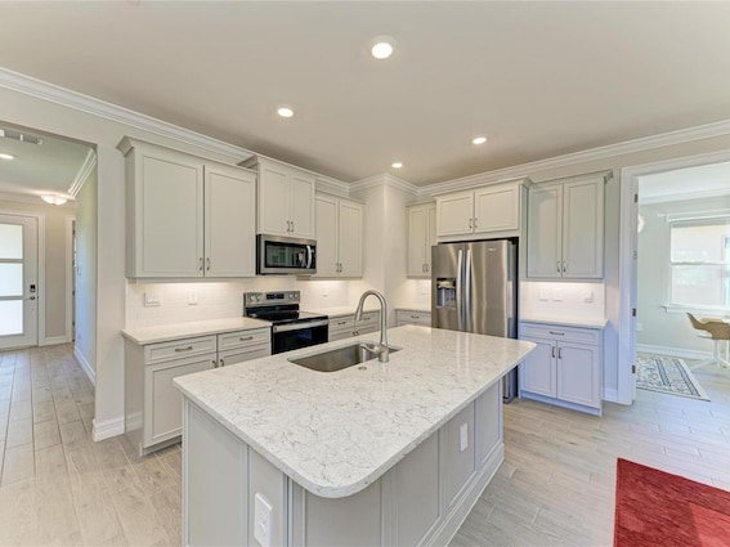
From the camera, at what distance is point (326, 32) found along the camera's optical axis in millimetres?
1807

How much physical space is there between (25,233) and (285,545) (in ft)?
23.8

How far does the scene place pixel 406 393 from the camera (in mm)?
1344

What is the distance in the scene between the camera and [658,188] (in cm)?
507

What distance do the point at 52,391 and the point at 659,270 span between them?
346 inches

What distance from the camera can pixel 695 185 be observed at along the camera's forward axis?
16.2 feet

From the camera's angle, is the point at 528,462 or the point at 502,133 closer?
the point at 528,462

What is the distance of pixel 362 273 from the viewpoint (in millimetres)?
4632

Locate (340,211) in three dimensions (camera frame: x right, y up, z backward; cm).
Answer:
(-34, 81, -428)

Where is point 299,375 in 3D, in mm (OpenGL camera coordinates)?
(-316, -482, -1534)

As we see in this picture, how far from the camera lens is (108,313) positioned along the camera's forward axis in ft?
8.47

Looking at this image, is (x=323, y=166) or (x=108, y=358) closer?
(x=108, y=358)

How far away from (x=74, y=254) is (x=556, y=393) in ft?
25.7

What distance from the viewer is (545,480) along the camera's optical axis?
221 cm

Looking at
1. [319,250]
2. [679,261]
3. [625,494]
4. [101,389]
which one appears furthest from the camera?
[679,261]

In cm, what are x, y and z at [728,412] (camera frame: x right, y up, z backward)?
(352, -135, -336)

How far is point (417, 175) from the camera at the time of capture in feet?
14.6

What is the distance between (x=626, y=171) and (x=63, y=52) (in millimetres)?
4726

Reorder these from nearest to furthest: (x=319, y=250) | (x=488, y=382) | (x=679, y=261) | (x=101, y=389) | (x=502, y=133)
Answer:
(x=488, y=382) → (x=101, y=389) → (x=502, y=133) → (x=319, y=250) → (x=679, y=261)

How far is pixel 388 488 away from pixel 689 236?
6.81 meters

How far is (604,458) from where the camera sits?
2503mm

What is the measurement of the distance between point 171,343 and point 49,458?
1.16 m
